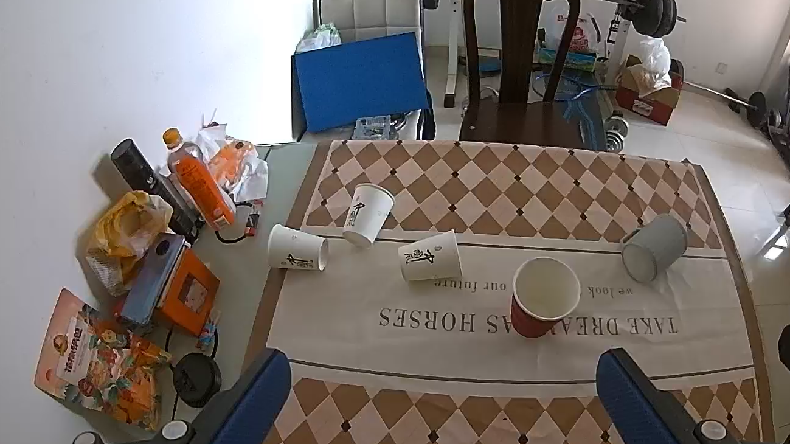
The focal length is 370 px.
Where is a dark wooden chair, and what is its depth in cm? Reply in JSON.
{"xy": [520, 60], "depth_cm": 125.4}
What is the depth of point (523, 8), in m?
1.113
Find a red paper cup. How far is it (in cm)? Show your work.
Location: (543, 295)
Endpoints: (511, 297), (579, 297)
Span in pixels = 579 − 511 = 68 px
Actual span ≈ 9.1 cm
Depth = focal length × actual span ÷ span in pixels = 370 × 9.1 ÷ 68 = 49.5 cm
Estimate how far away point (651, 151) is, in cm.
183.0
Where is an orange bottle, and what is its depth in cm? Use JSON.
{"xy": [194, 182], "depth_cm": 53.9}
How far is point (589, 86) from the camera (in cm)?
186.4
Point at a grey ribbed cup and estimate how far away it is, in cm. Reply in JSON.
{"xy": [654, 246], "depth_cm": 52.6}
